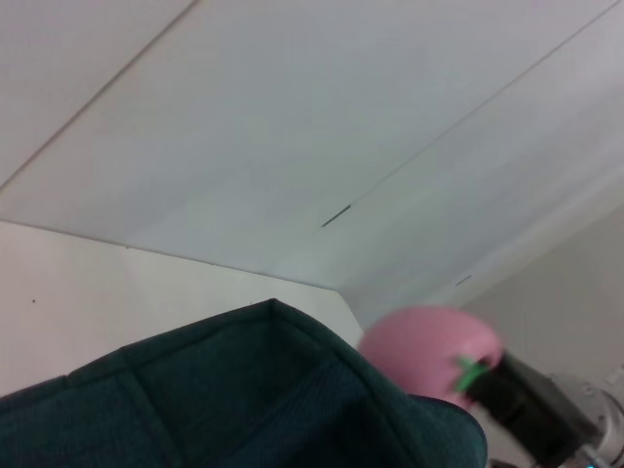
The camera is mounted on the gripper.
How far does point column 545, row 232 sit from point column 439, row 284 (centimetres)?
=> 24.9cm.
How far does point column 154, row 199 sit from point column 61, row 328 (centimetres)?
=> 13.1cm.
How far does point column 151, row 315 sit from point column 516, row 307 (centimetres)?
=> 111.9cm.
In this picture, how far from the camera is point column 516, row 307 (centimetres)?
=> 141.8cm.
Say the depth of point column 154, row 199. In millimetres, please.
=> 487mm.
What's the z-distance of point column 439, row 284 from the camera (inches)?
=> 46.3in.
